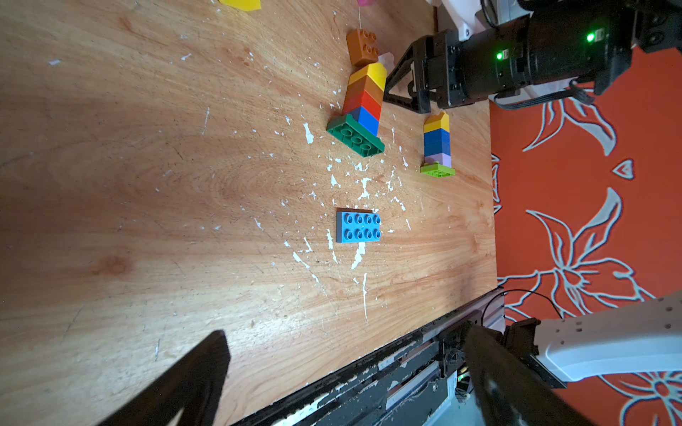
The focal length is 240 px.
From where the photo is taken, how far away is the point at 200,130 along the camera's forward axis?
0.175 m

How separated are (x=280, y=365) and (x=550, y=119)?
2.671ft

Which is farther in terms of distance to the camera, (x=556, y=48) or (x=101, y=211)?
(x=556, y=48)

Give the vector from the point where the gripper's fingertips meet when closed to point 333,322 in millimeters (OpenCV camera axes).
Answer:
(-12, 65, 157)

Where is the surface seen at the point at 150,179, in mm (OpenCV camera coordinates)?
(-126, -16, 154)

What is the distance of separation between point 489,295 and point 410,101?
53.6cm

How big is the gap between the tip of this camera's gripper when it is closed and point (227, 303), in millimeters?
126

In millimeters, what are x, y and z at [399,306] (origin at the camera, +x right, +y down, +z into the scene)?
(77, 131, 334)

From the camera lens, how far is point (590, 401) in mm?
553

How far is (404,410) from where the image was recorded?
1.078 feet

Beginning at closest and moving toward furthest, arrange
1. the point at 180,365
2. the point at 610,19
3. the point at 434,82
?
the point at 180,365, the point at 610,19, the point at 434,82

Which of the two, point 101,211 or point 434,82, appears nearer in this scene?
point 101,211

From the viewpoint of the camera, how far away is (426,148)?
0.403 meters

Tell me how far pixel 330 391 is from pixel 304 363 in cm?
5.2

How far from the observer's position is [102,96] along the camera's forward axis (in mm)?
141

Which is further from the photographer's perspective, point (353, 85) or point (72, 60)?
point (353, 85)

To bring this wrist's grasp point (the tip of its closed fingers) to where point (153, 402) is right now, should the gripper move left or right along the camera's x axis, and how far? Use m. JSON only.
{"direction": "left", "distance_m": 0.051}

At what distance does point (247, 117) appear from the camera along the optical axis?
200mm

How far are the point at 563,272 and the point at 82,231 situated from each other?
0.847 m

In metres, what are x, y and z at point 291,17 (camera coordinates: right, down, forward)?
(-0.052, -0.174, 0.235)

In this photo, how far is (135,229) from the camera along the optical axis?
0.486 ft

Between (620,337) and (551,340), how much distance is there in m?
0.076

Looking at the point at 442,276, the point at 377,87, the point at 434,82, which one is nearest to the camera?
the point at 434,82

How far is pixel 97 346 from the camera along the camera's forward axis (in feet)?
0.441

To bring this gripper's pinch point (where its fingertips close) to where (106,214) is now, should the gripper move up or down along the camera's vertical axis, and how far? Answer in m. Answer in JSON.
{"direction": "up", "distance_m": 0.046}

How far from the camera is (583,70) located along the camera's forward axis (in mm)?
180

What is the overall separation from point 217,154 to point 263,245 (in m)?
0.077
